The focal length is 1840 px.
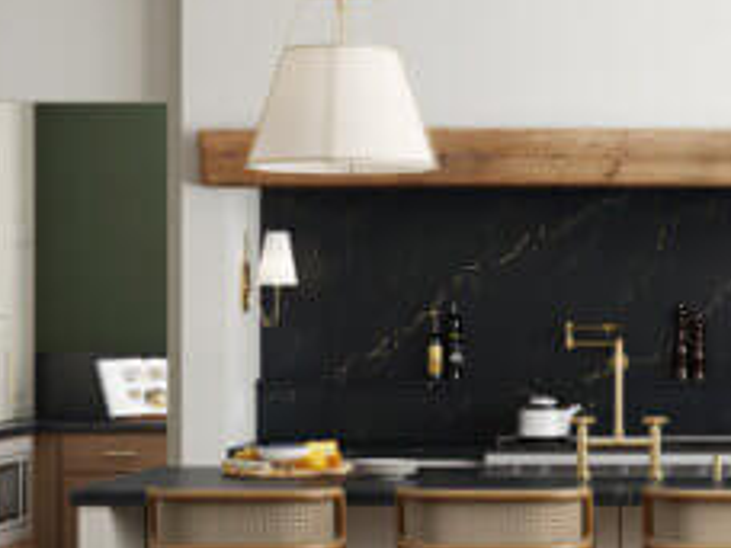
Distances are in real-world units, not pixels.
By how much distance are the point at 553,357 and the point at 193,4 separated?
1.86m

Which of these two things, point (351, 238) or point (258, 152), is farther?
point (351, 238)

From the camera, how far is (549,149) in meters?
6.36

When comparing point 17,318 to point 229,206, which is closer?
point 229,206

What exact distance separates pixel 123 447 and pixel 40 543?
581 mm

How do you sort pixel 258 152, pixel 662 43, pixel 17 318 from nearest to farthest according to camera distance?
pixel 258 152, pixel 662 43, pixel 17 318

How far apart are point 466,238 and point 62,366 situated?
2.52 meters

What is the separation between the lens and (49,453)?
826cm

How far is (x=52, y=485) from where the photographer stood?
8285mm

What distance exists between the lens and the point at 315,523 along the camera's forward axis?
4.40 meters

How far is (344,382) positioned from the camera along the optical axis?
22.8 feet

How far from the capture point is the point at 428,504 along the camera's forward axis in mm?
4379

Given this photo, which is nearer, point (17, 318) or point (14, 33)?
point (14, 33)

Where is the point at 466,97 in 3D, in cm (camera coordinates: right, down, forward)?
(36, -62, 648)

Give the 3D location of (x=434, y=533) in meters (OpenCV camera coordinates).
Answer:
(0.17, 0.62, 4.39)

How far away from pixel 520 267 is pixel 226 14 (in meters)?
1.46

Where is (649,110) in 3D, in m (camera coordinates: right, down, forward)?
(1.00, -0.58, 6.45)

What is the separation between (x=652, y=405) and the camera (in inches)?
270

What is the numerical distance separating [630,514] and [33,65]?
9.75ft

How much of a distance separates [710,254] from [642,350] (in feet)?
1.45

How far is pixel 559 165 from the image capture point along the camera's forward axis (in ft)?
20.8

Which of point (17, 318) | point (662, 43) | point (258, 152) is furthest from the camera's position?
point (17, 318)

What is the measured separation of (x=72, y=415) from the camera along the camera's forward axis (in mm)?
8625
